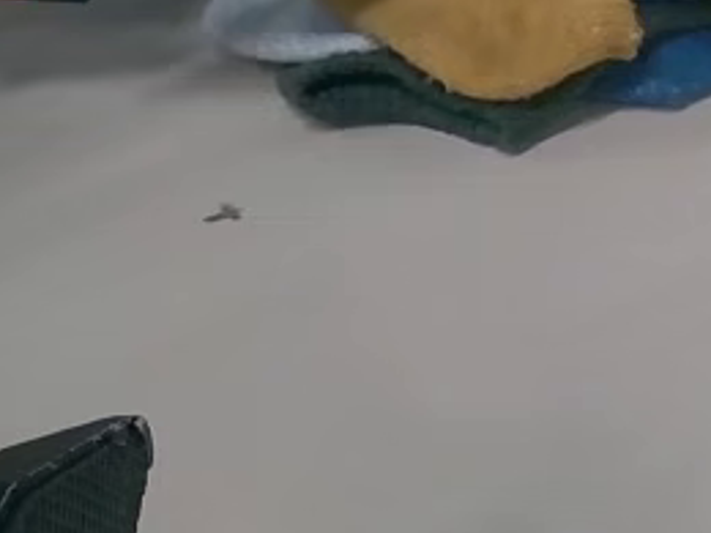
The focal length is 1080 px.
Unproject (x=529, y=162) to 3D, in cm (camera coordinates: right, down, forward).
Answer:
(4.1, -2.4, 25.4)

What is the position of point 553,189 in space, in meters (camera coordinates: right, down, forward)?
(0.045, -0.017, 0.245)

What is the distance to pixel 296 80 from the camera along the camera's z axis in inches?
11.05

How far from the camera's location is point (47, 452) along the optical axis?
0.087 meters

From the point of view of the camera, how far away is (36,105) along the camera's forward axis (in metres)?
0.301

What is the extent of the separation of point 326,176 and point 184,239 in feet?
0.124

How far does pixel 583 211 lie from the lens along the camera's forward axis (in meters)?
0.237

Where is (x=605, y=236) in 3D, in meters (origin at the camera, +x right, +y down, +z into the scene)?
(0.053, -0.006, 0.229)

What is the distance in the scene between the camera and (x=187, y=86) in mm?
301

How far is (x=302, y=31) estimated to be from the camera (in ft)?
0.961

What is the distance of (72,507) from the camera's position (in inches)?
3.32

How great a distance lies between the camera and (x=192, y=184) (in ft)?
0.860

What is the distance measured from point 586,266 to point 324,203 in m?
0.063

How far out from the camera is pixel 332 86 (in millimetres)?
281
